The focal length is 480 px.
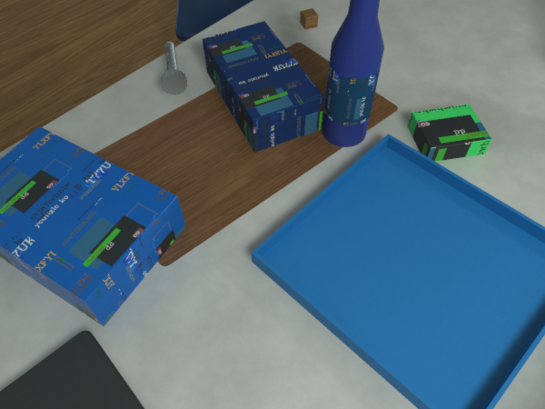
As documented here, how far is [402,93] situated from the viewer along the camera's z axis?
0.716 meters

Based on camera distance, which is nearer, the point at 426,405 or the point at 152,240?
the point at 426,405

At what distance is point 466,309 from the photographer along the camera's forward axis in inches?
20.26

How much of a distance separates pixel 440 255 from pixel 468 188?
9.8 cm

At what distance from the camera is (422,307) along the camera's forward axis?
1.691 ft

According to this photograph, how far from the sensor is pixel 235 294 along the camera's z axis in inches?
20.76

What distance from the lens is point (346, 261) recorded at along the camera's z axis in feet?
1.797

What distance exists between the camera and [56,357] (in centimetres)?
47.3

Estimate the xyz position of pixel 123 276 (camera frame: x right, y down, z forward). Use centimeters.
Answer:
(-15.5, 7.5, 49.8)

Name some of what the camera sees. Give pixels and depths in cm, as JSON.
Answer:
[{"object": "block", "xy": [309, 18], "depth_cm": 79.7}, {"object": "bottle", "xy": [355, 63], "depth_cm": 54.4}, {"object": "box", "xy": [449, 133], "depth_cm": 62.8}]

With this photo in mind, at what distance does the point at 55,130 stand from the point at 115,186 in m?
0.214

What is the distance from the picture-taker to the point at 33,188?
0.534 metres

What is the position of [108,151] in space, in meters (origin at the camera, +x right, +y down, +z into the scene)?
(-0.226, -0.073, 0.652)

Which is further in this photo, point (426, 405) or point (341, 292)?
point (341, 292)

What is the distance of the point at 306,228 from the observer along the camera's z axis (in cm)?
57.4

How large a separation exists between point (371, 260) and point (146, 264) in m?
0.251

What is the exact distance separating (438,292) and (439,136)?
8.17 inches
